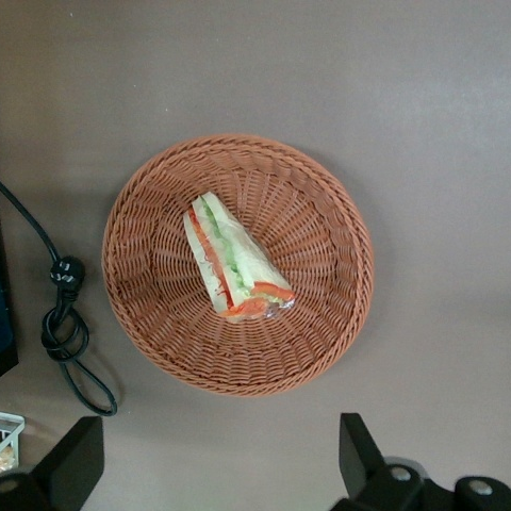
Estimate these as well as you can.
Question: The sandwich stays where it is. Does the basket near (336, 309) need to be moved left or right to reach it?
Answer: left

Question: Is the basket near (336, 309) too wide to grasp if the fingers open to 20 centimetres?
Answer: yes

